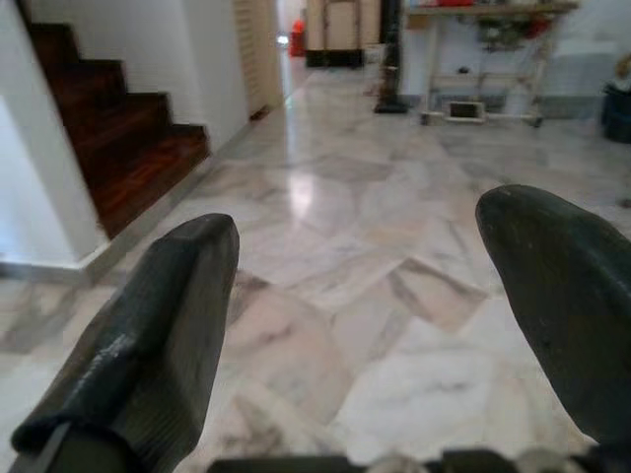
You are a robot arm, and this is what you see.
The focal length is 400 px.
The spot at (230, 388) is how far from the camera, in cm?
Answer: About 97.8cm
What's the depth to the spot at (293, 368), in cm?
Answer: About 101.8cm
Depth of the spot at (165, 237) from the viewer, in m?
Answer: About 0.076m
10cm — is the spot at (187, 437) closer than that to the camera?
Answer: Yes
